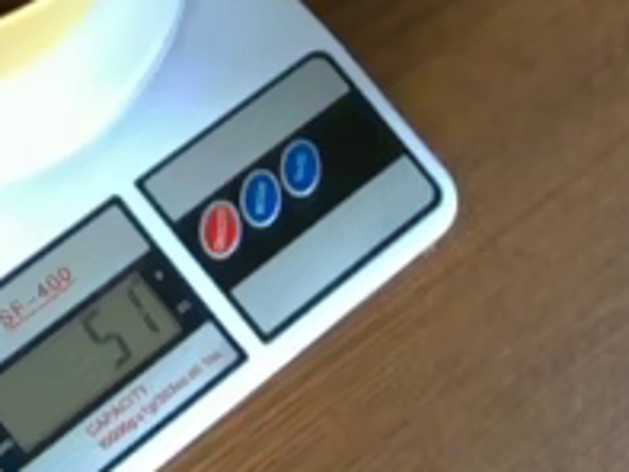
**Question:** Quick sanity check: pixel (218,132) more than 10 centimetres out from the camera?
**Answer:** Yep.

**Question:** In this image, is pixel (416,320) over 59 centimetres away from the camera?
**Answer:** Nope.

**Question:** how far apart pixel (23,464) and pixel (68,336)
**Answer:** About 3 centimetres.

